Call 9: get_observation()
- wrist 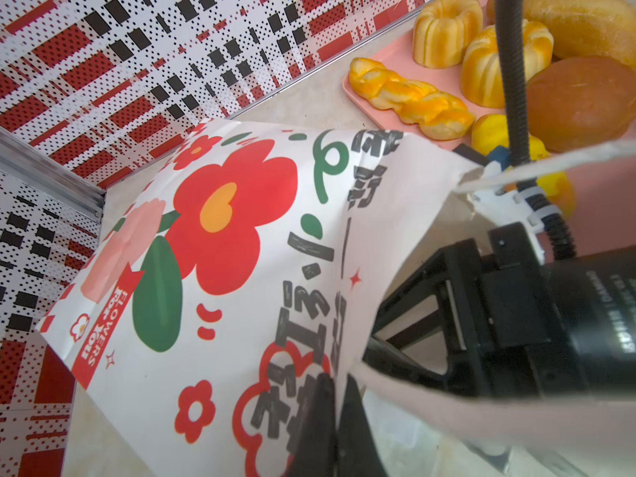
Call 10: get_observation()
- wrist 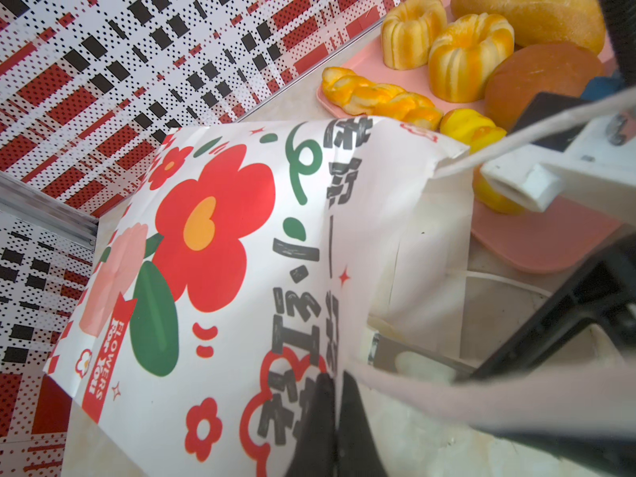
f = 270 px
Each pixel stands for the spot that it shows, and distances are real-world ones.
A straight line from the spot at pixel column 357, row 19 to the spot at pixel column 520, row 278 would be 50.7cm long.
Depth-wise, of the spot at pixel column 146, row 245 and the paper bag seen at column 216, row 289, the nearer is the paper bag seen at column 216, row 289.
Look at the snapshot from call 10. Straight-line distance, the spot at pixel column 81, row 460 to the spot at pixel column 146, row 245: 27.6cm.
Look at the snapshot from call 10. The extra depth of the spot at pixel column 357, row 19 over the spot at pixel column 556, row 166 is 37.9cm.
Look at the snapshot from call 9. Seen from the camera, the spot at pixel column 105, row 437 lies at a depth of 28.6cm.
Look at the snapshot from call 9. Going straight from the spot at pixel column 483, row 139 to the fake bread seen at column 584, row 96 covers 8.2cm.
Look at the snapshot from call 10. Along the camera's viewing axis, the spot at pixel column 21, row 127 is 42.0cm out.
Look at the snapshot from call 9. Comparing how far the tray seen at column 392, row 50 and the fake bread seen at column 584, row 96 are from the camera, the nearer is the fake bread.
